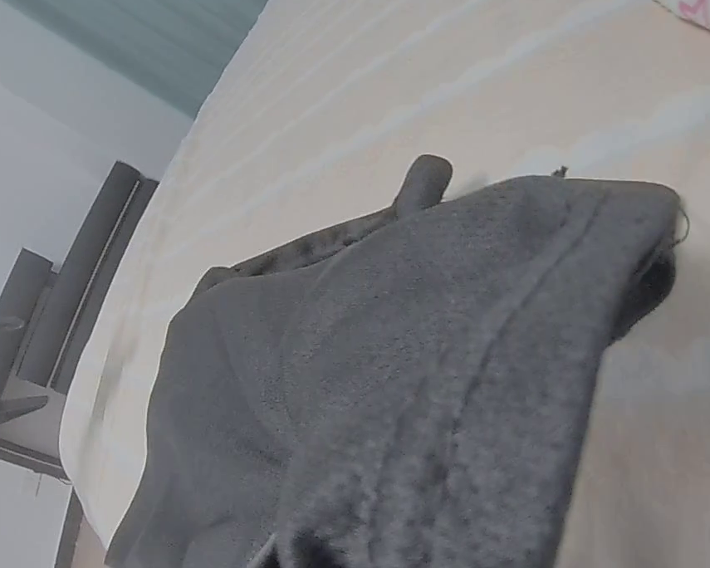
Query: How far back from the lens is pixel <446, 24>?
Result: Roughly 0.233m.
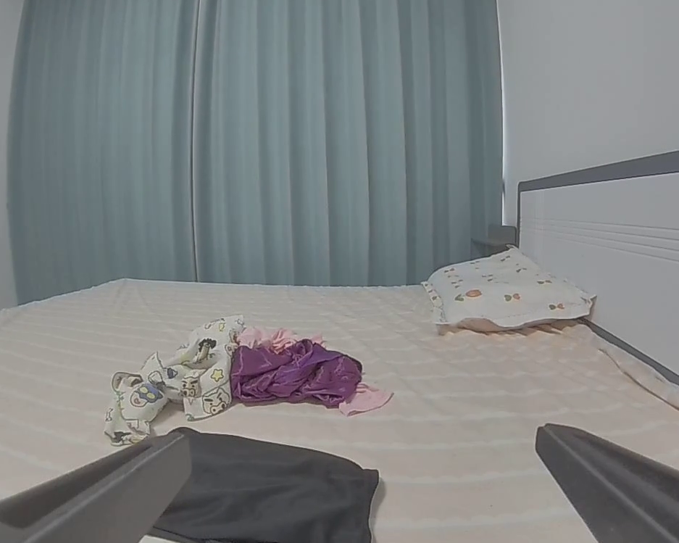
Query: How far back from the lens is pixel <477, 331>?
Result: Roughly 0.979m.
